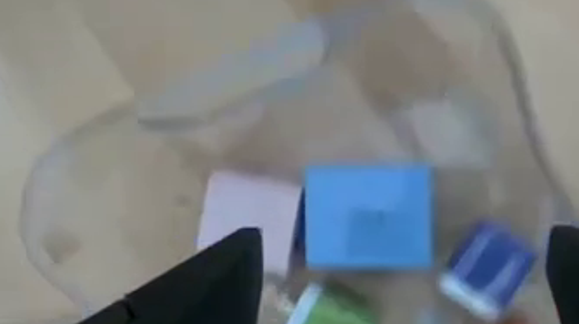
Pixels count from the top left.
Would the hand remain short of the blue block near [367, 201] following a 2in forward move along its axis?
yes
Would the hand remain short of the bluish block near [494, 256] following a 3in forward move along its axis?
yes
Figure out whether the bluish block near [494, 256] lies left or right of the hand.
Should be right.
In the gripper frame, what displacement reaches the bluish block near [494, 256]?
Move 1.8in to the right, 2.6in down and 4.3in forward.
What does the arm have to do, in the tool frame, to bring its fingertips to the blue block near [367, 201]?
In the end effector's own frame, reaching the blue block near [367, 201] takes a move of 0.3in to the left, 1.9in down and 4.9in forward.
